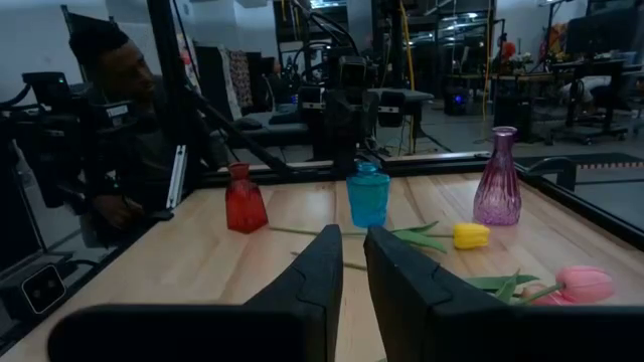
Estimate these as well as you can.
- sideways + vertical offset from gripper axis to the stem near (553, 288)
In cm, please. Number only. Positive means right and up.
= (20.7, -14.7)
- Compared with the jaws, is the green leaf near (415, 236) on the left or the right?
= right
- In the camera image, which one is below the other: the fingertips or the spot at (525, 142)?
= the fingertips
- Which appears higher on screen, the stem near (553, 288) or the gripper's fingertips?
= the gripper's fingertips
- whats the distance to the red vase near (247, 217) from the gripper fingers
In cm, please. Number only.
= 44.5
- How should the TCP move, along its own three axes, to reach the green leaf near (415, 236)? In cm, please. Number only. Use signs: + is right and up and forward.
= (11.7, -18.1, 31.3)
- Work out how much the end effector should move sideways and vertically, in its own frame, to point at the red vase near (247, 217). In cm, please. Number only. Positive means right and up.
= (-13.9, -18.5)
